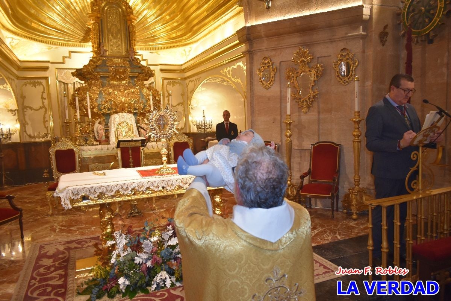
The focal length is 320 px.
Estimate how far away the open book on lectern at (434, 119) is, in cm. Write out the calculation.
Opposite edges: (424, 120), (443, 120)
Real span ~ 17.5 cm
Apparent span = 443 - 424 = 19 px
Depth = focal length * real span / apparent span = 320 * 17.5 / 19 = 294.7 cm
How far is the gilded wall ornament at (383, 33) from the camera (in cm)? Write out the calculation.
Opposite edges: (387, 24), (381, 45)
Real span ~ 36.5 cm
Apparent span = sqrt((387 - 381)**2 + (45 - 24)**2) = 22 px
Depth = focal length * real span / apparent span = 320 * 36.5 / 22 = 530.9 cm
